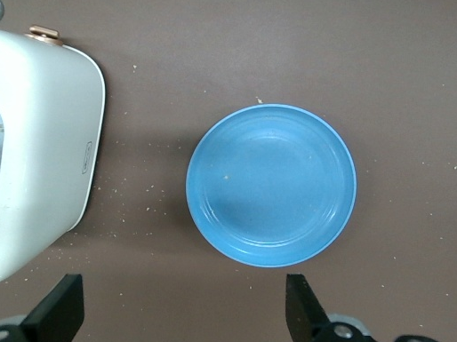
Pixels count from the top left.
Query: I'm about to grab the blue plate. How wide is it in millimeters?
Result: ~200 millimeters.
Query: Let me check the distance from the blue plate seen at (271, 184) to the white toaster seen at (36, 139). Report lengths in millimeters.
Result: ~266 millimeters.
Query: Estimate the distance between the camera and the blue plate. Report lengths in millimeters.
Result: ~423 millimeters.
